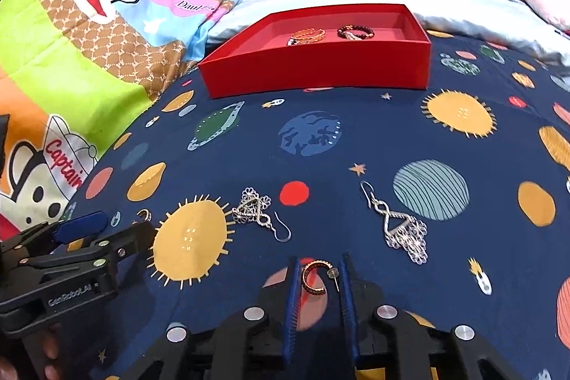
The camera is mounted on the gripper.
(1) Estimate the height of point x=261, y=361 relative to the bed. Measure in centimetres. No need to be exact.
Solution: 4 centimeters
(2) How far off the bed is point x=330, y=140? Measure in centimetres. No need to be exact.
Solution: 0 centimeters
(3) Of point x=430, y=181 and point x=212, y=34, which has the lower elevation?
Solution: point x=430, y=181
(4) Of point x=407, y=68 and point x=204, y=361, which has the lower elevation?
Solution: point x=407, y=68
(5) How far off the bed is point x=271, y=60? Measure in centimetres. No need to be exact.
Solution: 4 centimeters
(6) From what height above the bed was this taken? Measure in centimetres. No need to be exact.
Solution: 12 centimeters
